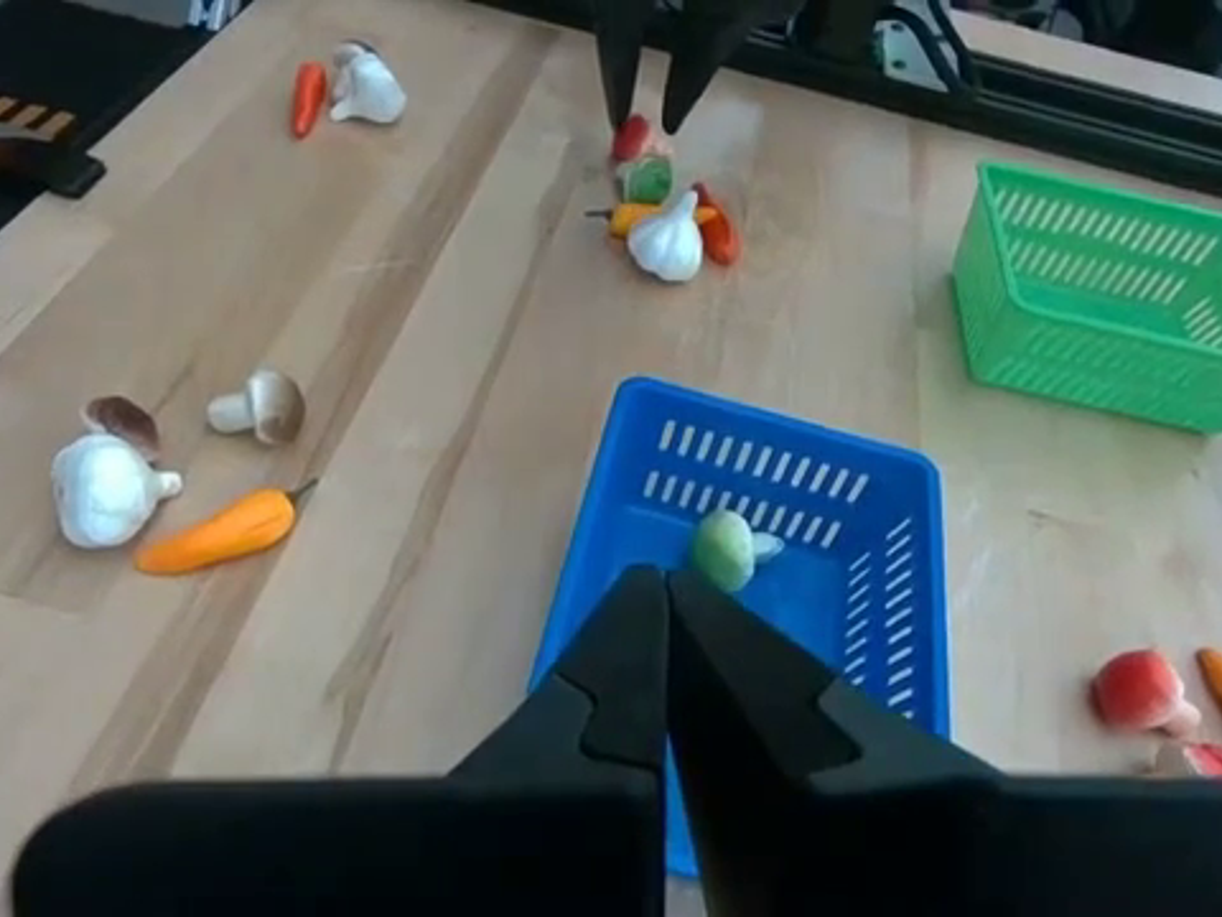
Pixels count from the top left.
Input: Which one's further back, the garlic bulb seen at (663, 243) or the mushroom seen at (260, 408)?
Output: The garlic bulb.
Input: I'm wondering whether the mushroom seen at (260, 408) is less wide than 53 mm. Write 1 for yes and 0 for no.
Output: 1
Input: i wonder if the garlic bulb seen at (663, 243) is wider than 80 mm
Write 1 for yes and 0 for no.
Output: 0
